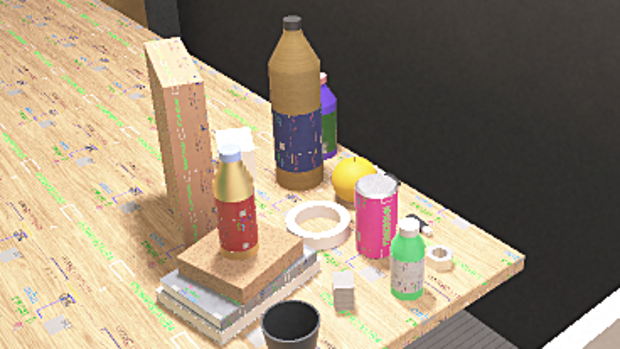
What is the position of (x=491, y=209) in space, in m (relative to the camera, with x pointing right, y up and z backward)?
(0.423, -0.083, -1.681)

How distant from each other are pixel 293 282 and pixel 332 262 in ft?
0.279

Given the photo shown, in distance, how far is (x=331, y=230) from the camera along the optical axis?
1.176 meters

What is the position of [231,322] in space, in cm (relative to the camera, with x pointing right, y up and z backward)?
(-10.6, -20.1, -100.7)

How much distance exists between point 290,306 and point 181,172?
10.85 inches

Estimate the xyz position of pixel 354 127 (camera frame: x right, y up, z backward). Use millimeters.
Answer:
(124, 131, -2014)

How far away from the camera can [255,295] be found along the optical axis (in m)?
1.027

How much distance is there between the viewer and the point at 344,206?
1273 mm

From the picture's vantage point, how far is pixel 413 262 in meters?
1.025

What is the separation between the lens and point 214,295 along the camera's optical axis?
1030 mm

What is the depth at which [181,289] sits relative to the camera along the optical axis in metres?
1.045

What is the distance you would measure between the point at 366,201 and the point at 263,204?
0.849 feet

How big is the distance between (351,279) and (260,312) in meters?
0.138

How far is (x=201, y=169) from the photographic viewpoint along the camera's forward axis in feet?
3.631

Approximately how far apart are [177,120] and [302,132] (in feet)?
0.880

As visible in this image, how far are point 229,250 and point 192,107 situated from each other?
21.1cm

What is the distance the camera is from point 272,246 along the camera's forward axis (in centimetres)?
106.9

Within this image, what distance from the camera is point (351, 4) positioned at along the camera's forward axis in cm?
183.3
